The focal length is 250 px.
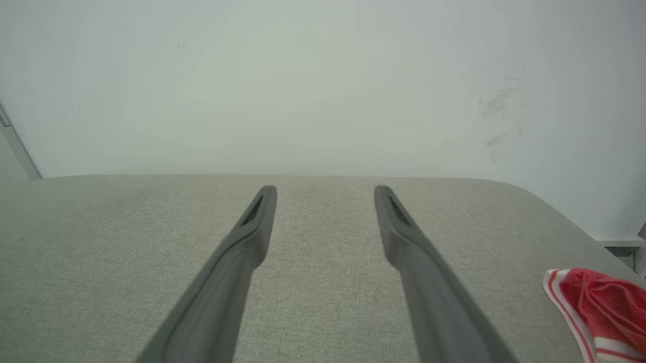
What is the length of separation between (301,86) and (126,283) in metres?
0.50

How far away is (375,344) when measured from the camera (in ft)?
0.64

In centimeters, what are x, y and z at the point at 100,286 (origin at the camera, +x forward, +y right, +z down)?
(24.7, -23.0, 11.1)

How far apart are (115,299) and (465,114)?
700 mm

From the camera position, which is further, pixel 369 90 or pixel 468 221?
pixel 369 90

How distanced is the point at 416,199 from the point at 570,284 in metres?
0.20

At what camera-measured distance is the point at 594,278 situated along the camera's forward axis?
0.20 m

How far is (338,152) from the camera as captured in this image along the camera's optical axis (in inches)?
25.43

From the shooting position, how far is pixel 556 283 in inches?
8.76

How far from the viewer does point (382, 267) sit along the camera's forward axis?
0.26m

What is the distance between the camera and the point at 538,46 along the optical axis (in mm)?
506

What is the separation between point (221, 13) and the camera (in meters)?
0.54

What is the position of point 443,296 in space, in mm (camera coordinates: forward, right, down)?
(63, 32, 30)

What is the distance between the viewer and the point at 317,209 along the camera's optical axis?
365mm

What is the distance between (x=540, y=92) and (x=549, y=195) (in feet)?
0.95

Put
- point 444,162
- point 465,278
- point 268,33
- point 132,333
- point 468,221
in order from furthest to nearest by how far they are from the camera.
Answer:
point 444,162 → point 268,33 → point 468,221 → point 465,278 → point 132,333
